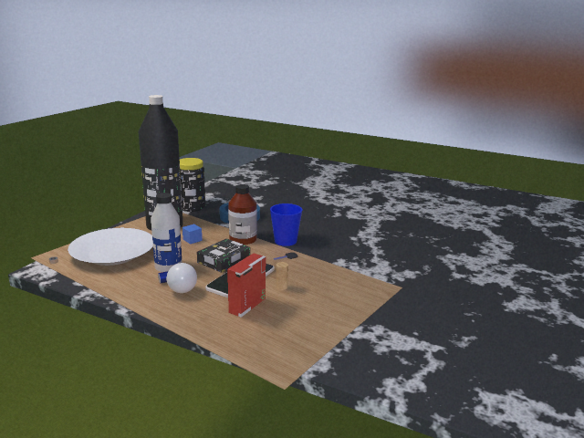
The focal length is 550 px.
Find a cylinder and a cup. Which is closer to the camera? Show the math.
Cylinder: pixel (282, 276), depth ≈ 105.2 cm
Cup: pixel (286, 223), depth ≈ 122.1 cm
Comparison: 105.2 < 122.1
Closer to the camera: cylinder
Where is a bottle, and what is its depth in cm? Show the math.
Position in the image: (165, 234)
Edges: (152, 233), (180, 230)
Size in the image = sqrt((180 - 152)^2 + (233 - 230)^2) = 28 px
Real size ≈ 5.3 cm
Distance from the camera = focal length * real size / size in the image = 550 * 5.3 / 28 = 104.1 cm
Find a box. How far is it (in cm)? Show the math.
Position in the image: (223, 255)
Edges: (203, 264), (243, 244)
Size in the image = sqrt((243 - 203)^2 + (264 - 244)^2) = 45 px
Real size ≈ 9.6 cm
Distance from the camera = focal length * real size / size in the image = 550 * 9.6 / 45 = 117.3 cm
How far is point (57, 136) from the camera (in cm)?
533.9
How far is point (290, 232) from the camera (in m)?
1.235
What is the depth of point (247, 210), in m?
1.221
